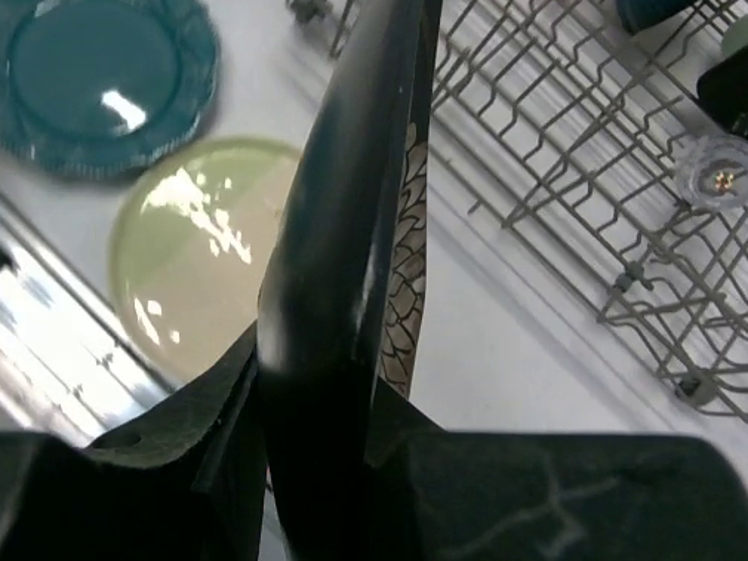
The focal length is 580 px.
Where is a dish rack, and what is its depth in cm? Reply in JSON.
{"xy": [568, 117], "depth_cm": 54.2}
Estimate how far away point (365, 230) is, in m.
0.089
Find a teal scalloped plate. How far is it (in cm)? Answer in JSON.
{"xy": [88, 56], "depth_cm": 48.0}
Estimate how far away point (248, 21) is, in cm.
52.2
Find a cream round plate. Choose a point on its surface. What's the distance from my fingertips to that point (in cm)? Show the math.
Where the fingertips would meet: pixel (300, 334), depth ≈ 14.9 cm
Cream round plate: pixel (196, 227), depth ≈ 46.7 cm
Ahead = object depth − fingertip depth = 46.7 − 14.9 = 31.8 cm
Right of the fingertips ≈ -9.5 cm
Down from the fingertips ≈ -4.6 cm
Total distance = √(ahead² + right² + down²) = √(31.8² + (-9.5)² + (-4.6)²) = 33.5 cm
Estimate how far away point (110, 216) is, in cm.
46.3
